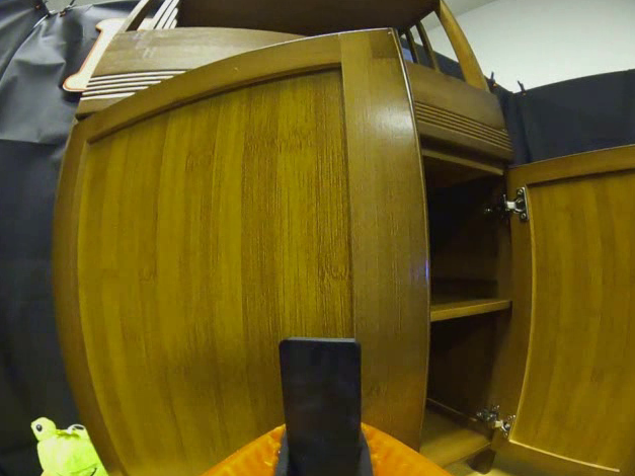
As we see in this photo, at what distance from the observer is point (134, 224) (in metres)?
0.177

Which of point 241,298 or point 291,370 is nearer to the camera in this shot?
point 291,370

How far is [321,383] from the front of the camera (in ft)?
0.342

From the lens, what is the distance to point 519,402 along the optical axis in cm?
33.4

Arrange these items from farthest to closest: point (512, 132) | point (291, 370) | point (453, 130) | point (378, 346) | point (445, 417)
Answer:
point (512, 132) > point (445, 417) > point (453, 130) > point (378, 346) > point (291, 370)

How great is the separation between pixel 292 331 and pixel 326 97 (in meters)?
0.146

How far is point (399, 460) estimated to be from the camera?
0.086 meters

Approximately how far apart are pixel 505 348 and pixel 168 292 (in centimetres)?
43.2

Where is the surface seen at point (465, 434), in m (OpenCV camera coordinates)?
(0.252, 0.364, 0.405)

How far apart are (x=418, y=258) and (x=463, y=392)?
0.457 meters

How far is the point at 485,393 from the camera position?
400 millimetres

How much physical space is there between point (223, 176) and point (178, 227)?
0.041m

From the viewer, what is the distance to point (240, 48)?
258mm

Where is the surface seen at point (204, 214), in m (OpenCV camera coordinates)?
(-0.062, -0.016, 0.172)

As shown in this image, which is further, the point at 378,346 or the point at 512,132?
the point at 512,132

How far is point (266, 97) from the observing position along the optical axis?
0.574ft

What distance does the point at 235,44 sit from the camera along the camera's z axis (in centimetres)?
25.8

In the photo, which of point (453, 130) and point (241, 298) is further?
point (453, 130)

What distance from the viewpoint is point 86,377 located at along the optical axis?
0.173 m

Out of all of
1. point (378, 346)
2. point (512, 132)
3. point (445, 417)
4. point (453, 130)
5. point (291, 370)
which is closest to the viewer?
point (291, 370)

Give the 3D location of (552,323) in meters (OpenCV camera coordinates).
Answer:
(0.294, 0.109, 0.313)

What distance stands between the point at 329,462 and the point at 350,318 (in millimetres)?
77

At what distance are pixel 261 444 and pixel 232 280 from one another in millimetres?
94
